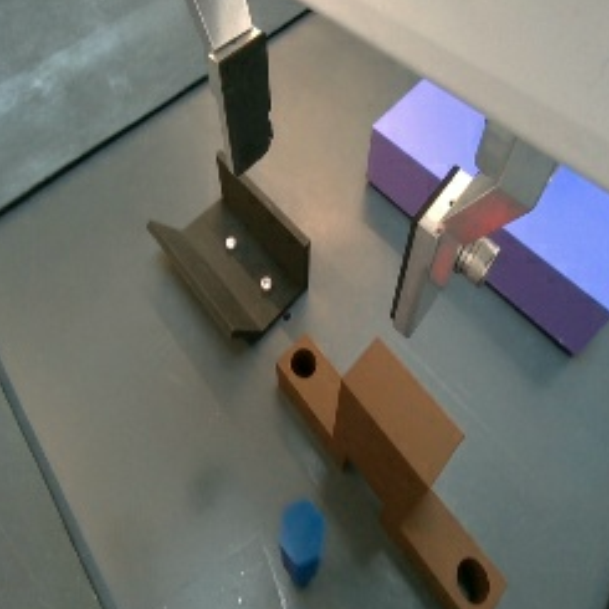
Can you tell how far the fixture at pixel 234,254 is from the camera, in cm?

36.5cm

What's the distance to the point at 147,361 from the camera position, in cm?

32.4cm

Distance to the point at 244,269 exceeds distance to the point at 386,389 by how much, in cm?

15.1cm

